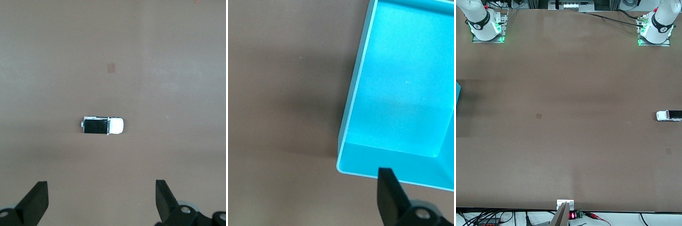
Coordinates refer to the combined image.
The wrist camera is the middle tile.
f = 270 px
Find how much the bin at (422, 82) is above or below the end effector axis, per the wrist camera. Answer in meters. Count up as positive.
+0.002
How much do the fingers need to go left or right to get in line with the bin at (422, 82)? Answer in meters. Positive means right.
+0.222
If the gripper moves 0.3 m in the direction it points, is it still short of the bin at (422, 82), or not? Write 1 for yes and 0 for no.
1
